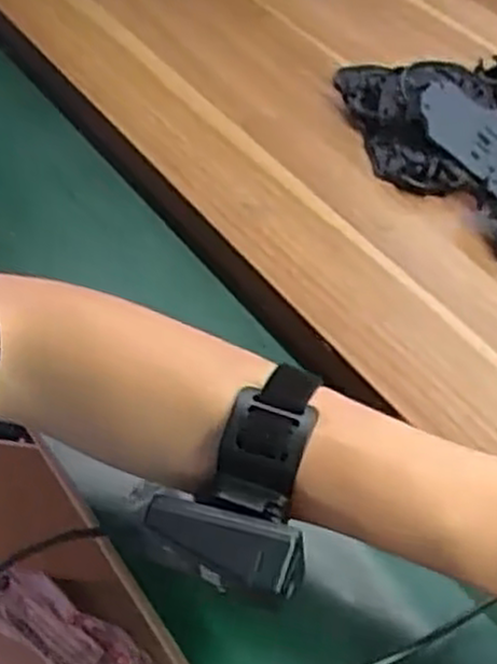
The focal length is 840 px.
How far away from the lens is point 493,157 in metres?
0.682

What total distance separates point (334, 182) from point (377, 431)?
0.341 meters

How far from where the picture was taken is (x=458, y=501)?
0.343 meters

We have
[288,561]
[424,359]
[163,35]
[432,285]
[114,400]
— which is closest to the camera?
[288,561]

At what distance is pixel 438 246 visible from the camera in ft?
2.042

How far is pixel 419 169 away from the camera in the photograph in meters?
0.681

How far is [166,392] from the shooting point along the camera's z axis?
0.373 m

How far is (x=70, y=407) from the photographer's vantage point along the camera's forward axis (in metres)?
0.381

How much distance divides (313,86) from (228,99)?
0.083 m

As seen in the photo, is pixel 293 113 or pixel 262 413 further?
pixel 293 113

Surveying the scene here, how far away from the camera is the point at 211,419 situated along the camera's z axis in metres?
0.371

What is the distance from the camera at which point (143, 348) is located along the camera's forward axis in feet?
1.249

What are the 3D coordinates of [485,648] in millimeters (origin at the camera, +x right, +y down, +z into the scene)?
(118, 156, 406)

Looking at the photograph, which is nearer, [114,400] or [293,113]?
[114,400]

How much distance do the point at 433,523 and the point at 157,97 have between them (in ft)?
1.605

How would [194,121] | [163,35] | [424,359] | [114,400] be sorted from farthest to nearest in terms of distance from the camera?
[163,35] > [194,121] > [424,359] > [114,400]

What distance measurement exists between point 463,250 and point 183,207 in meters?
0.202

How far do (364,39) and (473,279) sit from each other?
13.65 inches

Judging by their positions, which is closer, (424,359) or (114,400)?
(114,400)

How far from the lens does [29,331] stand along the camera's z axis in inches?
15.04

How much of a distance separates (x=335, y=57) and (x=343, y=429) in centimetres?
53.8

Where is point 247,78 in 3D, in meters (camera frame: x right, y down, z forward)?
(-0.003, -0.216, 0.770)

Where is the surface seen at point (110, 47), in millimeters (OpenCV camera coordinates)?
(-123, -245, 773)
